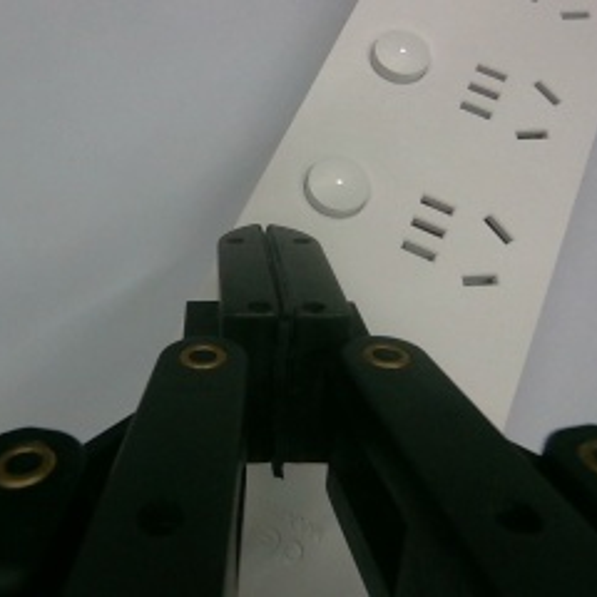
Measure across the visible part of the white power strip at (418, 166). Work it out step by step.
Actual size ≈ 6.8 cm
Edge pixels: (290, 126), (568, 213)
Size in the image = √((568 - 290)² + (213 - 126)²) = 291 px
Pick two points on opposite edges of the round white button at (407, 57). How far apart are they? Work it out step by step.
Actual size ≈ 1.5 cm
Edge pixels: (371, 57), (429, 57)
Size in the image = 429 - 371 = 58 px
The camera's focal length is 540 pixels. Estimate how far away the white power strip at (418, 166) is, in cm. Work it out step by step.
Depth = focal length · actual size / size in the image = 540 · 6.8 / 291 = 12.6 cm
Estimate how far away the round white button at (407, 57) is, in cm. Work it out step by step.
Depth = focal length · actual size / size in the image = 540 · 1.5 / 58 = 14.0 cm
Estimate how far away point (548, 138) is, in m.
0.131
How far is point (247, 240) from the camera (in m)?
0.103
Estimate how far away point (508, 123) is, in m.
0.132
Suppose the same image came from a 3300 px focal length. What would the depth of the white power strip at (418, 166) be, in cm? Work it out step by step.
Depth = focal length · actual size / size in the image = 3300 · 6.8 / 291 = 77.1 cm
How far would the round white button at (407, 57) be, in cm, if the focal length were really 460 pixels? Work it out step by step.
Depth = focal length · actual size / size in the image = 460 · 1.5 / 58 = 11.9 cm
